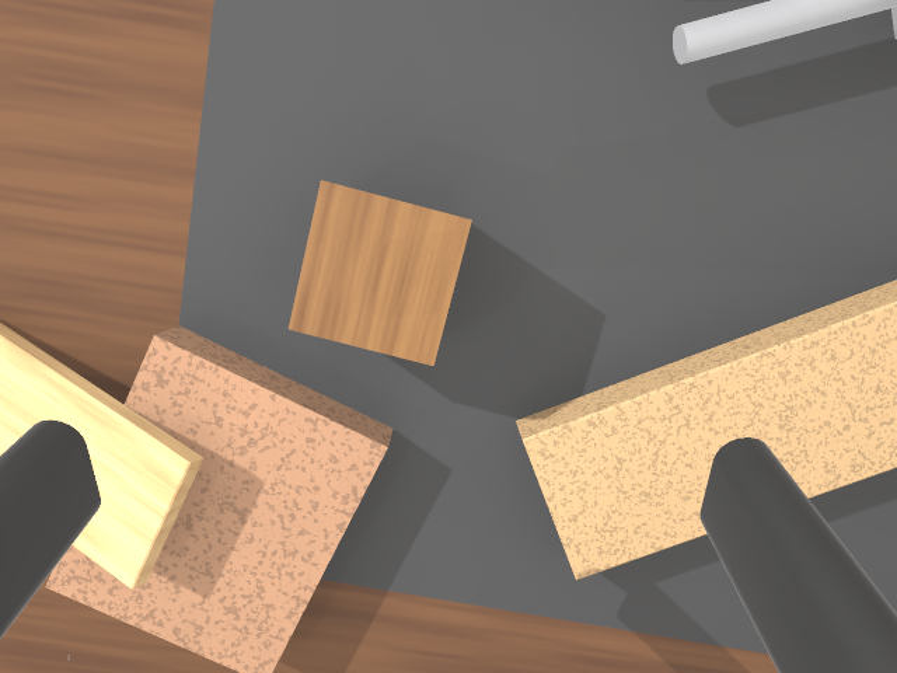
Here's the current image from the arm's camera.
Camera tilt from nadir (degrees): 10°
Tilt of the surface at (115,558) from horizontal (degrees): 17°
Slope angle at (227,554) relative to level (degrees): 0°
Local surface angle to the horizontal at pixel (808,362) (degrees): 0°
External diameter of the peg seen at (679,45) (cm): 1.0 centimetres
